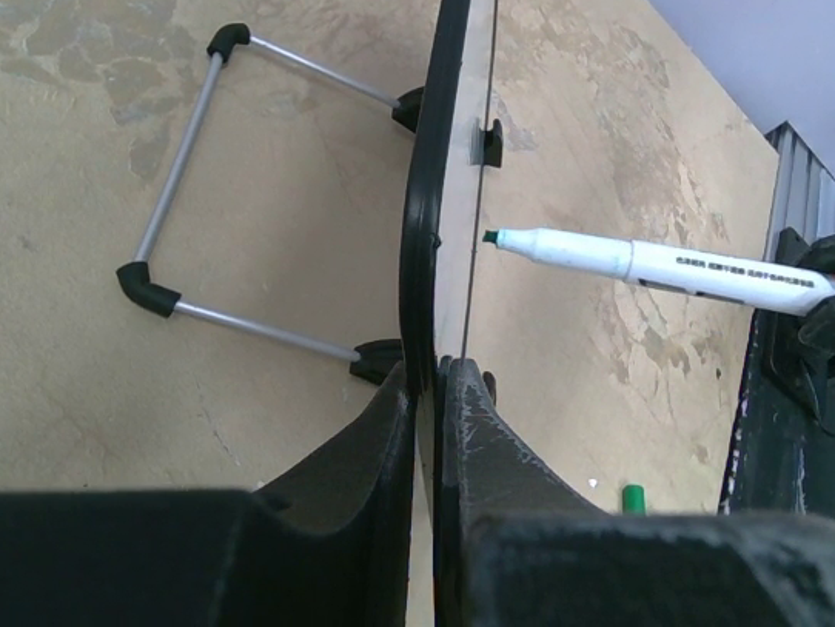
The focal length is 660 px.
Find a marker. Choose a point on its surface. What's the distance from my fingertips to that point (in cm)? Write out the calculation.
Where the fingertips would meet: at (440, 376), depth ≈ 14.8 cm
Marker: at (757, 284), depth ≈ 14.3 cm
Ahead = object depth - fingertip depth = 14.3 - 14.8 = -0.5 cm
Right of the fingertips ≈ 6.9 cm
Down from the fingertips ≈ -2.1 cm
Straight-line distance = √(ahead² + right² + down²) = √((-0.5)² + 6.9² + (-2.1)²) = 7.2 cm
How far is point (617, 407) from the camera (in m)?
0.400
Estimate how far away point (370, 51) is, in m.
0.401
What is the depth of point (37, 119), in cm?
26.3
